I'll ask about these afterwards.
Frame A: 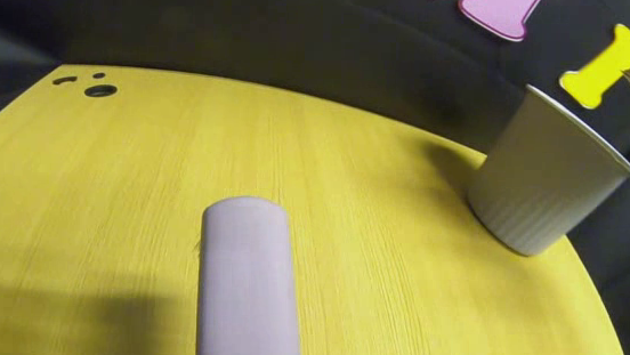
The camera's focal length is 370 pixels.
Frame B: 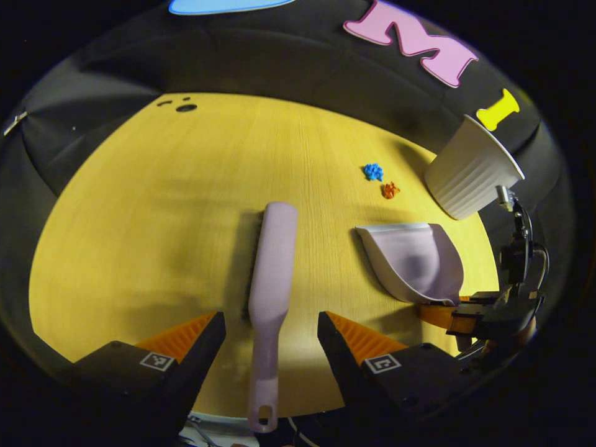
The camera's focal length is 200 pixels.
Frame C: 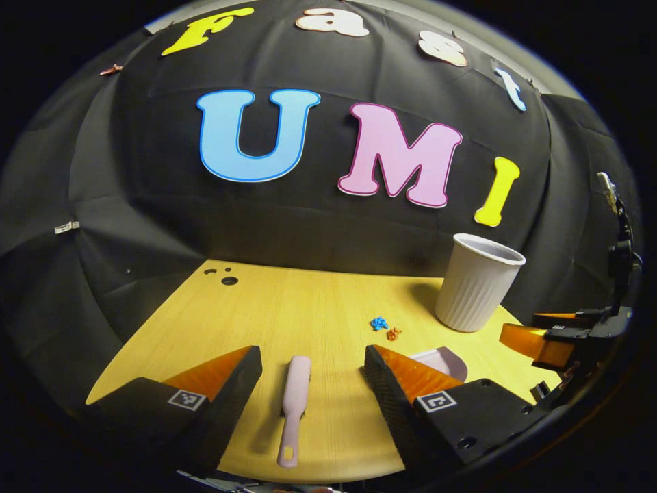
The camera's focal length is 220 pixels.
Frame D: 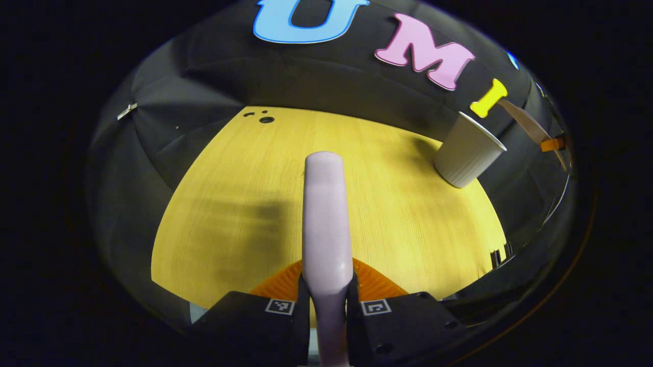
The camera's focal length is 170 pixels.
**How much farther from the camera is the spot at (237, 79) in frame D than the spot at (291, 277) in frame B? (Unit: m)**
0.249

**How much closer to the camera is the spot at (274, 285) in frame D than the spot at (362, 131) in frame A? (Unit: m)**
0.555

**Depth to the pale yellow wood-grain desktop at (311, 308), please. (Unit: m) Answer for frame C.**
0.552

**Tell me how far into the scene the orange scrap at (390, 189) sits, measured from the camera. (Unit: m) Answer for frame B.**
0.345

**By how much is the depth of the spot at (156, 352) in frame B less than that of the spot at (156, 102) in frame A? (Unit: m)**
0.458

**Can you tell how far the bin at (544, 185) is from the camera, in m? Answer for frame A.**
0.432

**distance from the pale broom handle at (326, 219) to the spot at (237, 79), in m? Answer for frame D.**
0.662

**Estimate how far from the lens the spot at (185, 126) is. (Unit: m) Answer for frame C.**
0.454

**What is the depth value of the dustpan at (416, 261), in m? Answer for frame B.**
0.286

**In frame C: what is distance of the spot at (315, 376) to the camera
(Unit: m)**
0.343

